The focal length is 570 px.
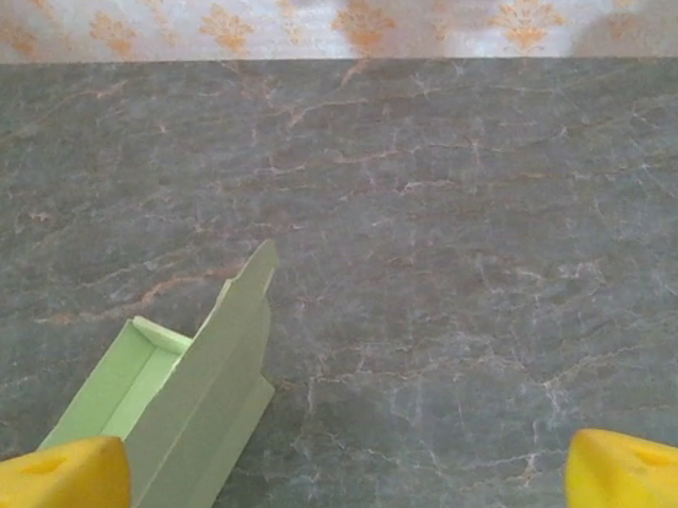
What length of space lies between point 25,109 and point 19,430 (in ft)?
1.273

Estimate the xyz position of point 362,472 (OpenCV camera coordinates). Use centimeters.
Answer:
(1.3, 12.7, 33.3)

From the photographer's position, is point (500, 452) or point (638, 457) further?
point (500, 452)

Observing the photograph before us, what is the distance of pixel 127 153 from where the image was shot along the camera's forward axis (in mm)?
546

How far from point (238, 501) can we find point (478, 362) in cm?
16.7

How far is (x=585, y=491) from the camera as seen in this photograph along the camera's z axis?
0.088 m

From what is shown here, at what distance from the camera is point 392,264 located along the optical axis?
406mm

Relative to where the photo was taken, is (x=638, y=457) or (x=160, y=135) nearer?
(x=638, y=457)

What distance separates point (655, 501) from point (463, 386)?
0.284m

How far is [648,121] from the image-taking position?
16.68 inches

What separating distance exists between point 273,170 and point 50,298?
8.34 inches

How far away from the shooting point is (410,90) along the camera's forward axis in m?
0.503

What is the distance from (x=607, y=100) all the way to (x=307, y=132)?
24.9 centimetres

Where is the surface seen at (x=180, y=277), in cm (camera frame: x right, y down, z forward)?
(-12.4, 1.9, 44.5)

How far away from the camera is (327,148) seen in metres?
0.486

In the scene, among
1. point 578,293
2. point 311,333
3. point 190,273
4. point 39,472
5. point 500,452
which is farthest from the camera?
point 190,273

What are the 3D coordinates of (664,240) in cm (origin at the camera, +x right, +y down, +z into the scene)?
(21.3, -0.9, 36.8)

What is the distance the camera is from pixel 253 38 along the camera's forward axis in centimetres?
56.0

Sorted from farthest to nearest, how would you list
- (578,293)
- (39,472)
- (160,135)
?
(160,135) → (578,293) → (39,472)

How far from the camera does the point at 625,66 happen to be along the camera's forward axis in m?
0.460

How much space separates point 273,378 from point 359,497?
95mm

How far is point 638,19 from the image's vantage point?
438mm
